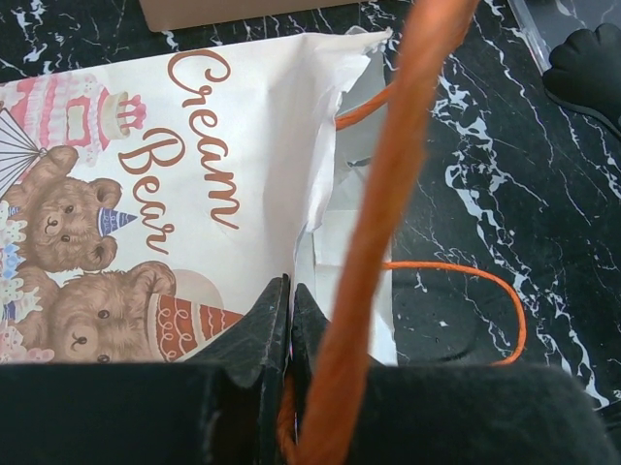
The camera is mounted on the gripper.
With point (598, 399) set to zero depth, point (240, 41) sits at fifty-two millimetres.
The distance from the camera to point (255, 33) comes out to three hundred seventy-three millimetres.
A straight line from point (549, 314) to point (255, 33) would be three hundred forty-one millimetres long.
The estimated depth of point (451, 249) from the camera is three hundred thirty-eight millimetres.
